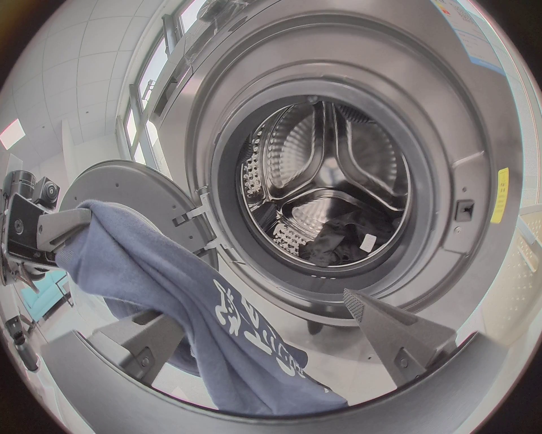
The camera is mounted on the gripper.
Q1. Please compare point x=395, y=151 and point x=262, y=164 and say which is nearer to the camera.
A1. point x=395, y=151

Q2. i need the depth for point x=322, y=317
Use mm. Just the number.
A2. 248

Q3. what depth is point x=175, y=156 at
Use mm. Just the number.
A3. 265

